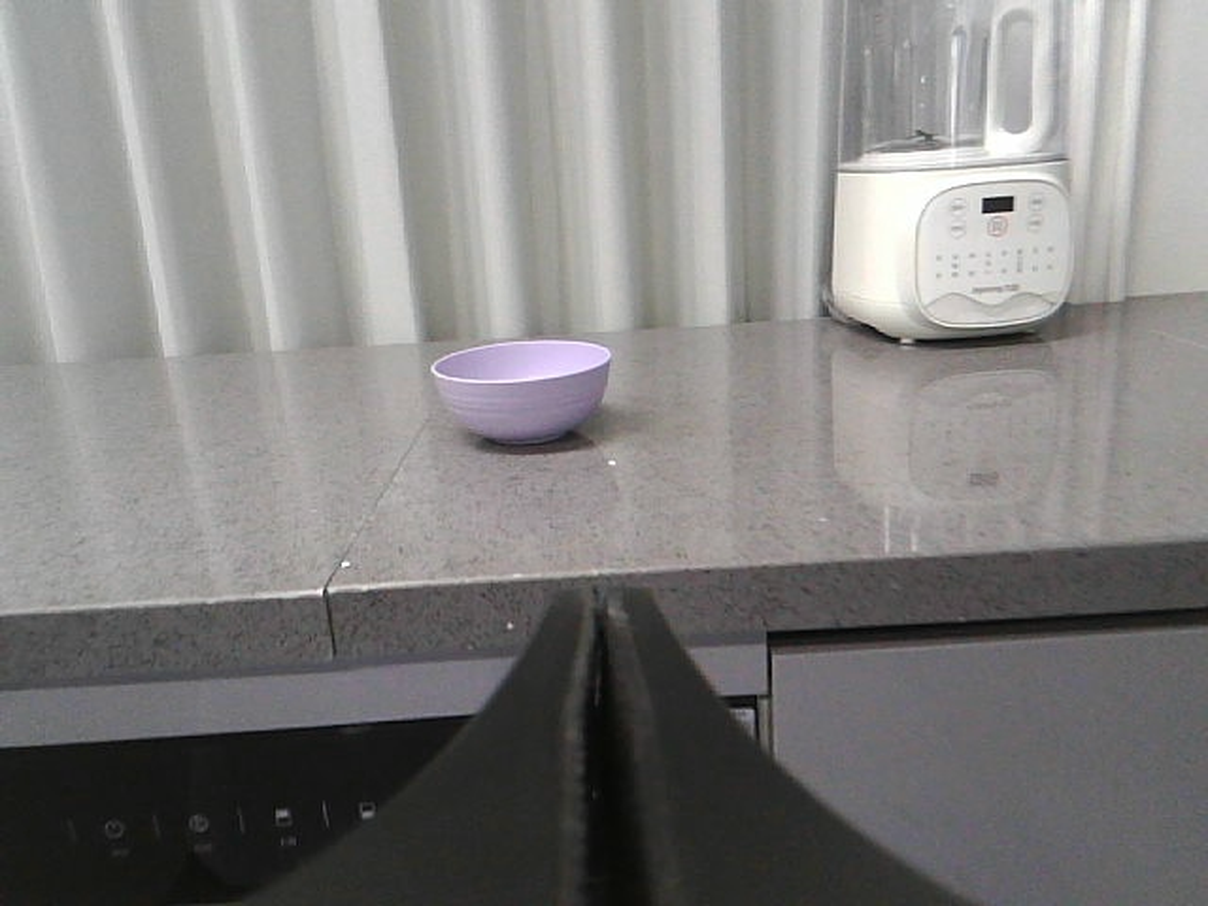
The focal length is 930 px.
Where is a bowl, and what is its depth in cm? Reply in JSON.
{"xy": [521, 391], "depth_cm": 62.8}
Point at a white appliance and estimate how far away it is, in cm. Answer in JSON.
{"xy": [954, 221], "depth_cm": 84.2}
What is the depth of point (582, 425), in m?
0.713
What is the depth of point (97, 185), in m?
1.063
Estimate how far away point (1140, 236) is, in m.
1.061
